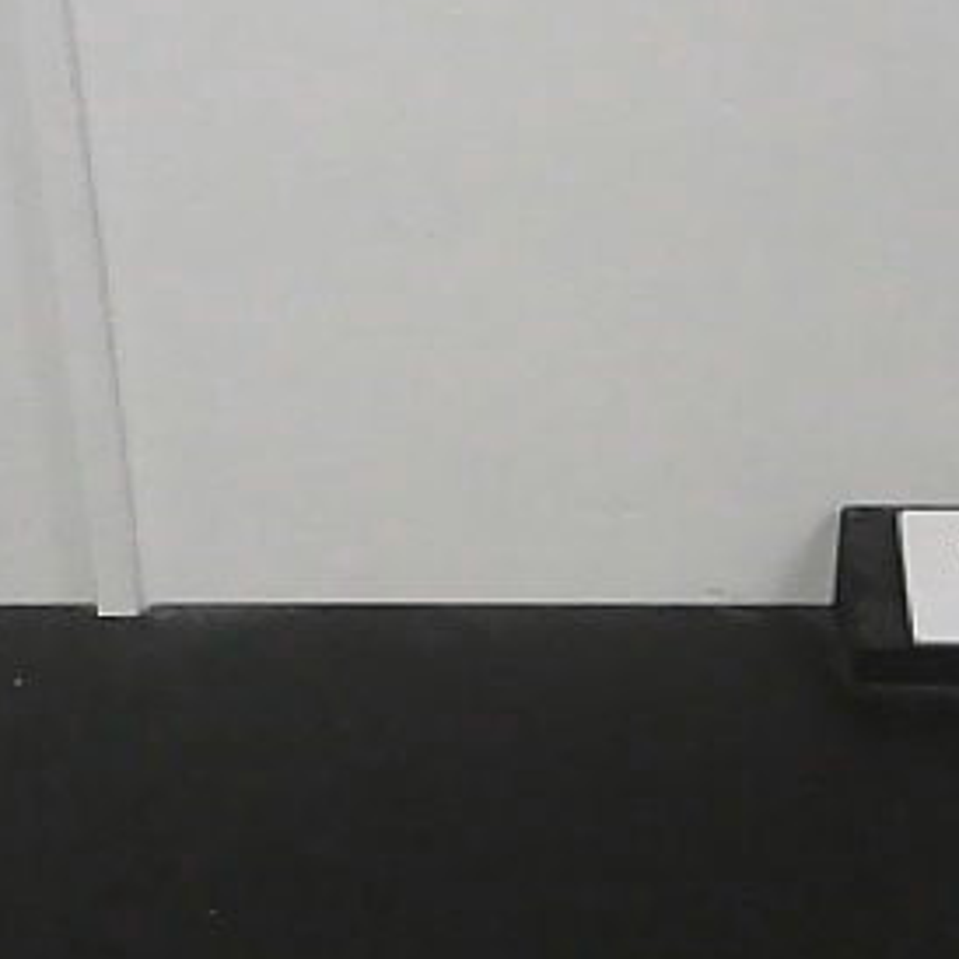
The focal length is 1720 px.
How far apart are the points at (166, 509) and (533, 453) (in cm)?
22.2
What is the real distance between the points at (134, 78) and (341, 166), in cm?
11.7
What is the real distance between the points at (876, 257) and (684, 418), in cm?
14.4
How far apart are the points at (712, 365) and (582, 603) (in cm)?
17.0
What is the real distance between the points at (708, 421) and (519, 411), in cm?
11.0
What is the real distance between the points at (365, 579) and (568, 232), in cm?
25.1
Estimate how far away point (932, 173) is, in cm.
93.8
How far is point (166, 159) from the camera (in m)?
0.936
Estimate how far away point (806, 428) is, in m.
1.004
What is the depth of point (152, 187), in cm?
94.4
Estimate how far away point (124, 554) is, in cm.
102.4
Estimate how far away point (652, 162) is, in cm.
93.9
